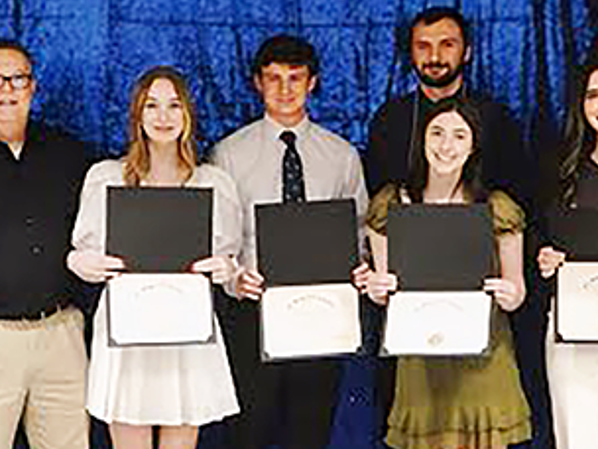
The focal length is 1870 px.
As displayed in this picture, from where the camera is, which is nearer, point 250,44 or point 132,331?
point 132,331

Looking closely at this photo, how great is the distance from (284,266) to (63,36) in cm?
126

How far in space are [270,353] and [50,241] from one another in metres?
0.69

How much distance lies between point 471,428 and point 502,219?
0.58 metres

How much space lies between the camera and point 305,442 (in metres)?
5.40

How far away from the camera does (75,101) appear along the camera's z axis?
19.1 ft

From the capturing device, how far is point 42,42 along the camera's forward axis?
5.83 meters

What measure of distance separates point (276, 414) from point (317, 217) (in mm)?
696

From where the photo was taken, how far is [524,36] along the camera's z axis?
5.85m

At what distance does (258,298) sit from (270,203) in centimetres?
27

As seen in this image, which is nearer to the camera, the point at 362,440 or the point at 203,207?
the point at 203,207

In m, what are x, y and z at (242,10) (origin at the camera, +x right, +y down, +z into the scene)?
(-0.18, -0.67, 5.89)

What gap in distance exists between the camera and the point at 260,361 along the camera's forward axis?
17.6 feet

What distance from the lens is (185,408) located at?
515cm

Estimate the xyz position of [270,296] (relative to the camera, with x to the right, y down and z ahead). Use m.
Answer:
(-0.08, 0.19, 5.05)

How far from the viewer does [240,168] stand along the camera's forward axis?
5.36 metres

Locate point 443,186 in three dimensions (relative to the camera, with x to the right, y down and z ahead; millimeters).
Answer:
(392, -104, 5079)

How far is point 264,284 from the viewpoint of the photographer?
5.07 m

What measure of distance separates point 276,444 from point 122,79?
1231 mm

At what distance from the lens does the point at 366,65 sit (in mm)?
5901
